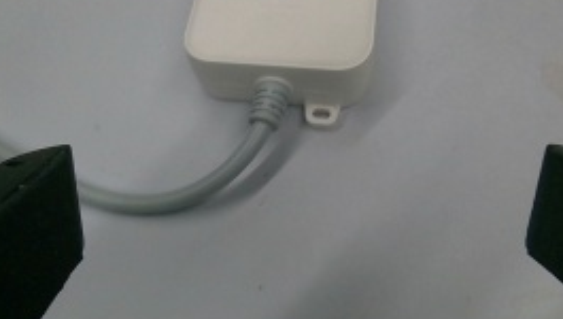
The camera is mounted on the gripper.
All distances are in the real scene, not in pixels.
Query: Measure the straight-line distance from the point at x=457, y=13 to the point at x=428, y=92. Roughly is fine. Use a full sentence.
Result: Taking depth into account, the point at x=457, y=13 and the point at x=428, y=92 are 4 cm apart.
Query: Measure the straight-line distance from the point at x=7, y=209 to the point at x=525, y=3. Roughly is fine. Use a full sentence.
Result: Taking depth into account, the point at x=7, y=209 and the point at x=525, y=3 are 21 cm apart.
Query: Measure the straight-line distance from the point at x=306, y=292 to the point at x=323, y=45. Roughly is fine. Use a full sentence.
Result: Taking depth into account, the point at x=306, y=292 and the point at x=323, y=45 are 9 cm apart.
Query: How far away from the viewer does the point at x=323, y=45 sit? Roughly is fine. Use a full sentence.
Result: The point at x=323, y=45 appears at a camera distance of 17 cm.
